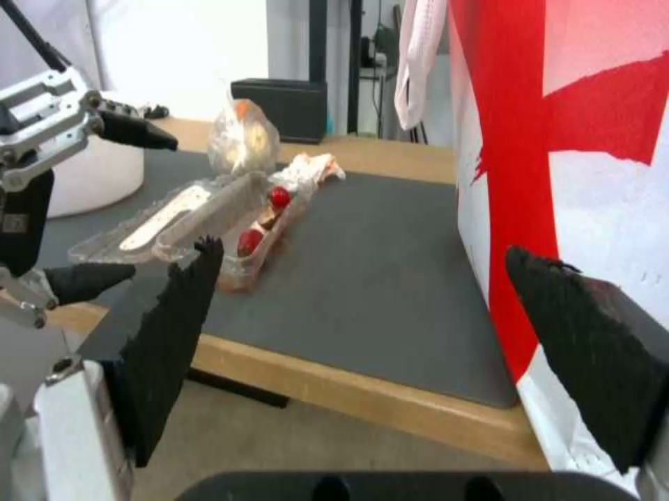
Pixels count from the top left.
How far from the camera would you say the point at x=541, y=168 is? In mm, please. Somewhere near 172 mm.
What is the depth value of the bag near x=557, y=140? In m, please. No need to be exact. Maybe 0.16 m.
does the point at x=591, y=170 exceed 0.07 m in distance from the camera Yes.
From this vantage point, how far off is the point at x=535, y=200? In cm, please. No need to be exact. I'd estimate 18 cm.
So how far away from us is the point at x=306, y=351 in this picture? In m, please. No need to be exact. Close to 0.27 m.
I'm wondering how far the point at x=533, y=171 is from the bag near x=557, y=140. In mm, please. They're about 18 mm apart.
